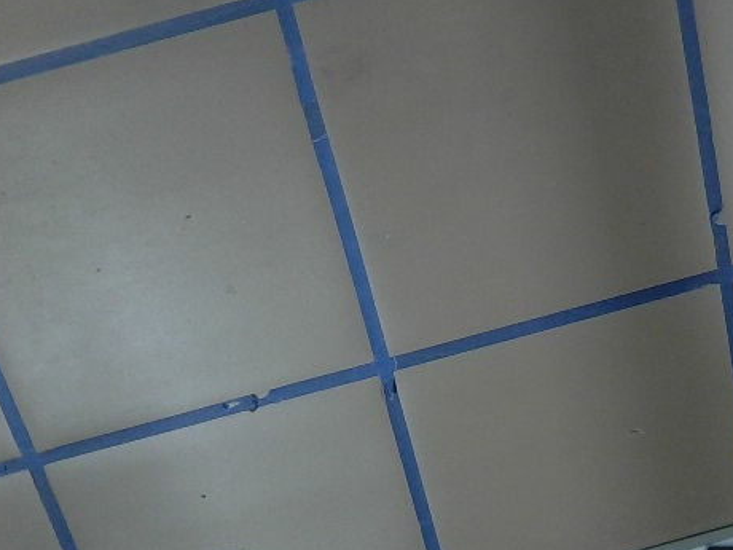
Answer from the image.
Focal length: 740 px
Q: Let me know the depth of the spot at (448,416).
A) 77.8 cm
B) 22.0 cm
C) 51.1 cm
D) 33.5 cm
A: C) 51.1 cm
Q: what is distance of the spot at (99,254) to the camera
A) 24.0 cm
B) 48.7 cm
C) 200.4 cm
D) 98.8 cm
A: B) 48.7 cm
Q: I want to know how far the spot at (617,319) is from the spot at (679,72).
A) 16.5 cm
B) 9.9 cm
C) 27.3 cm
A: A) 16.5 cm
Q: Is the spot at (617,319) out past 80 cm from the camera?
A) Yes
B) No
A: B) No
Q: What's the depth to the spot at (292,40)?
A) 29.6 cm
B) 19.1 cm
C) 45.8 cm
D) 12.3 cm
A: C) 45.8 cm
Q: I'd like the distance from the camera to the spot at (239,29).
A) 45.7 cm
B) 31.6 cm
A: A) 45.7 cm
Q: How far does the camera sit from the spot at (344,300)?
A) 23.0 cm
B) 49.3 cm
C) 5.0 cm
D) 10.7 cm
A: B) 49.3 cm
Q: dist the spot at (99,254) to the spot at (448,416)?
A) 100.7 cm
B) 200.2 cm
C) 25.4 cm
D) 50.6 cm
A: C) 25.4 cm
